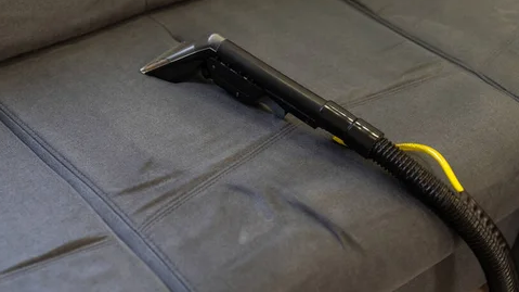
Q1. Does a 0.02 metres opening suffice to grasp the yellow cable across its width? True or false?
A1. True

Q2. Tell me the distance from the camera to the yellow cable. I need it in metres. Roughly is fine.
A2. About 1.3 metres

